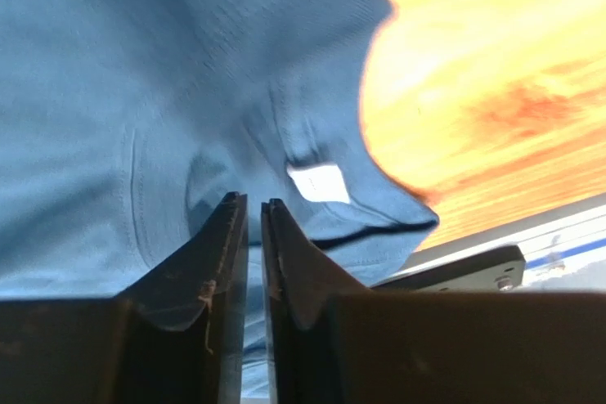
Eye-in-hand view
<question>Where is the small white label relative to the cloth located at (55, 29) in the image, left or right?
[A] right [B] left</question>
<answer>[A] right</answer>
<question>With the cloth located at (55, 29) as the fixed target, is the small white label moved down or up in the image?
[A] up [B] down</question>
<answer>[A] up</answer>
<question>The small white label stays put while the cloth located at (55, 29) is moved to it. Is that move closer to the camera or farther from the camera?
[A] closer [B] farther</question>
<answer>[B] farther</answer>
